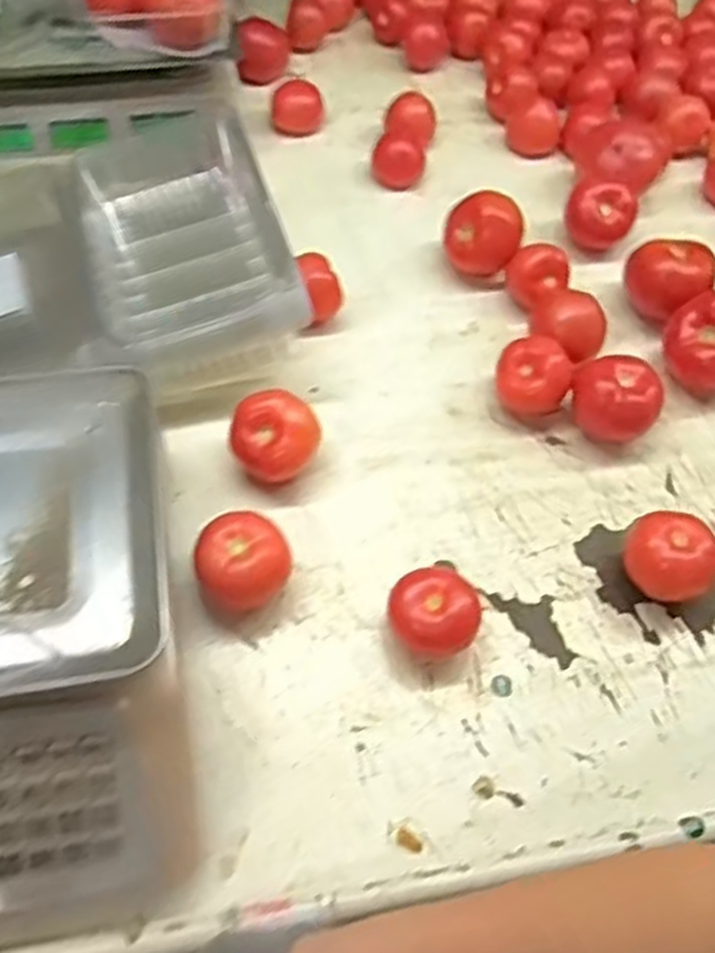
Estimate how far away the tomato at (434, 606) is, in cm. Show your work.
Endpoints: (386, 612), (483, 612)
Real size ≈ 7.2 cm
Size in the image = 483 − 386 = 97 px
Focal length ≈ 830 px
Distance from the camera = focal length × real size ÷ size in the image = 830 × 7.2 ÷ 97 = 61.6 cm
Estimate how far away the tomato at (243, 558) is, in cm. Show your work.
Endpoints: (243, 510), (243, 617)
Real size ≈ 8.2 cm
Size in the image = 617 − 510 = 107 px
Distance from the camera = focal length × real size ÷ size in the image = 830 × 8.2 ÷ 107 = 63.6 cm
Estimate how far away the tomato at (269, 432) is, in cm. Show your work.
Endpoints: (274, 387), (274, 488)
Real size ≈ 8.4 cm
Size in the image = 488 − 387 = 101 px
Distance from the camera = focal length × real size ÷ size in the image = 830 × 8.4 ÷ 101 = 69.0 cm
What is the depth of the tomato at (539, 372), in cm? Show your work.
Endpoints: (534, 334), (534, 420)
Real size ≈ 7.8 cm
Size in the image = 420 − 334 = 86 px
Distance from the camera = focal length × real size ÷ size in the image = 830 × 7.8 ÷ 86 = 75.3 cm
